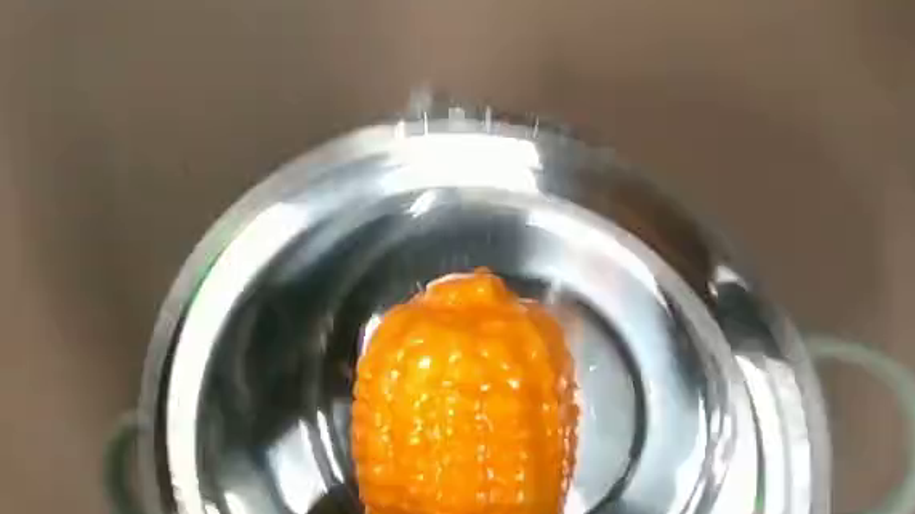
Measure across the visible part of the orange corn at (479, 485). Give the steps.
Physical size ≈ 3.9 cm
Edges: (359, 485), (568, 485)
Size in the image = 568 - 359 = 209 px
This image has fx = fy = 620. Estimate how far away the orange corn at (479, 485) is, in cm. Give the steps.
Distance = focal length * physical size / size in the image = 620 * 3.9 / 209 = 11.6 cm
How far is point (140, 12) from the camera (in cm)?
36.3
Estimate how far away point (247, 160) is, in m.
0.36
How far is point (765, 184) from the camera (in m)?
0.31
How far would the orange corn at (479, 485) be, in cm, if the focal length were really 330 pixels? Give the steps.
Distance = focal length * physical size / size in the image = 330 * 3.9 / 209 = 6.2 cm
